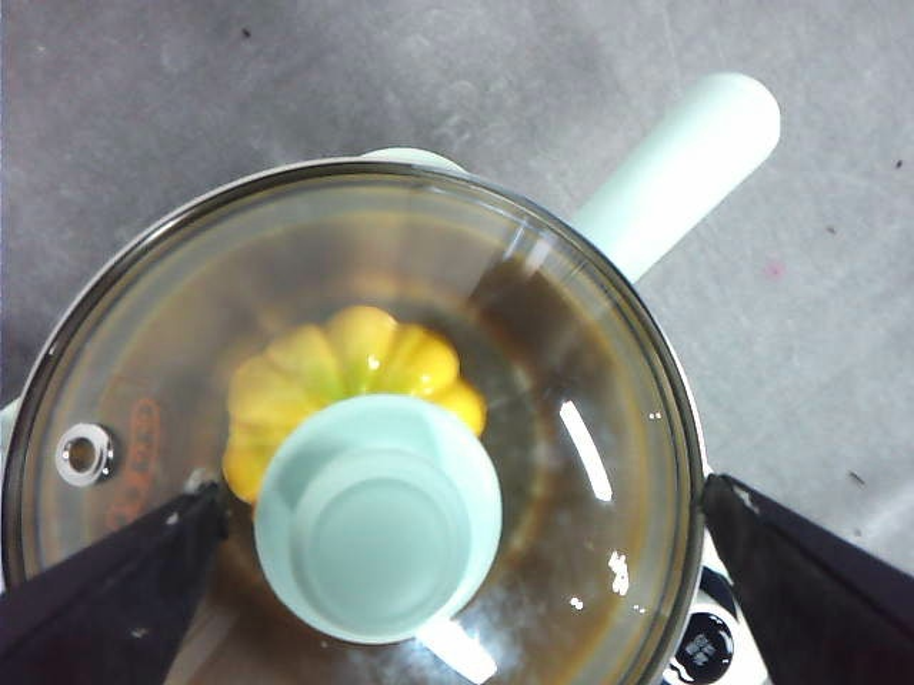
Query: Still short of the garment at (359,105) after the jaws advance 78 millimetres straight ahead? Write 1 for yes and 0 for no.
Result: I can't see the garment here.
Query: Looking at the image, how far left or right of the fingertips is the mint knob at (377,514)? Roughly is fine.
Result: For the mint knob at (377,514): 16 millimetres left.
Query: Find the yellow pumpkin. Give the pixel, then the depth in millimeters.
Result: (356,364), 150 millimetres
